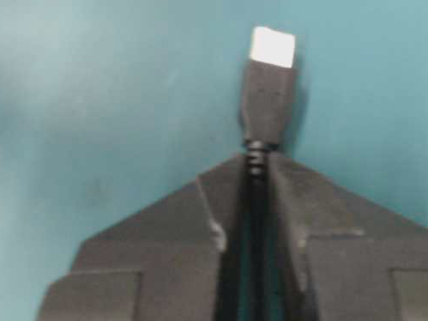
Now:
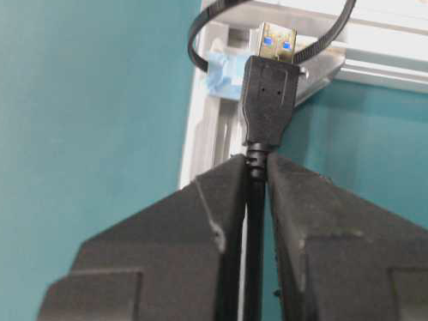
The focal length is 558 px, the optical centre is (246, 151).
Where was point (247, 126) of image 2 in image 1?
moved
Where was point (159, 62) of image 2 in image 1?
out of view
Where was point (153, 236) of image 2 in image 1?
on the gripper
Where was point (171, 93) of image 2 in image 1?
out of view
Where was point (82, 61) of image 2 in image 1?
out of view
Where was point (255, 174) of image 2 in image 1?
moved
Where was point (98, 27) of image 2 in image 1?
out of view
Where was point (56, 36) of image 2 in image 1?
out of view
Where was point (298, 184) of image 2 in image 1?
on the gripper
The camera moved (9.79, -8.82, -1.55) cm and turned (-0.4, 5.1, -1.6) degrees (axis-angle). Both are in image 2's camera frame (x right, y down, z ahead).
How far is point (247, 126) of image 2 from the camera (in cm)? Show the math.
In image 1: it moved, so can't triangulate
Depth ~ 16.0 cm
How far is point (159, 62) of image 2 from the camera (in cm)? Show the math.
In image 1: out of view, so can't triangulate
Depth ~ 22.9 cm
